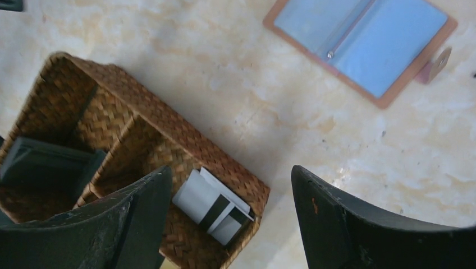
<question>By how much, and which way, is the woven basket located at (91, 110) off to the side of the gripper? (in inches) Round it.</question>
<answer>For the woven basket located at (91, 110): 8 in to the left.</answer>
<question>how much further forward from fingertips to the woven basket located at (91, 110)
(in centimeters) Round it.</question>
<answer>That'd be 15 cm.</answer>
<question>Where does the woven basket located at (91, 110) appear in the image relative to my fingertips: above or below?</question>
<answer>The woven basket located at (91, 110) appears above the fingertips in the image.</answer>
